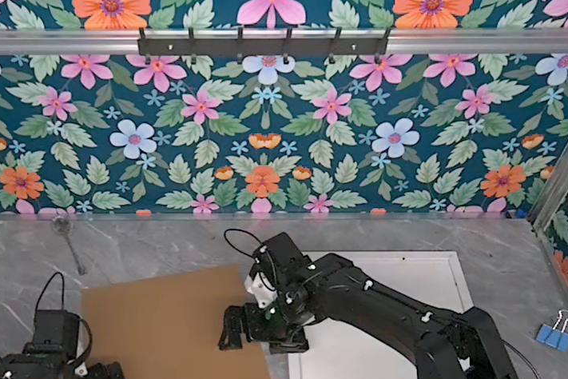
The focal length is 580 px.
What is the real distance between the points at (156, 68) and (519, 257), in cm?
78.7
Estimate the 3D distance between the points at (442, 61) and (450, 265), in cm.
37.2
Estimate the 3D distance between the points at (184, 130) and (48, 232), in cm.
35.2
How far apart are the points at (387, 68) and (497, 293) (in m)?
0.460
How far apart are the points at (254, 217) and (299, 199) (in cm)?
10.1
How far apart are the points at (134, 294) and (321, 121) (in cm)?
48.3
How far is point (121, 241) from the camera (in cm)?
119.0
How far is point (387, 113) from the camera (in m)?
1.075
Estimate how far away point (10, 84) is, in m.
1.012
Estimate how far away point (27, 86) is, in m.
1.024
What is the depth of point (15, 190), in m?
1.213
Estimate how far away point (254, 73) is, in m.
1.010
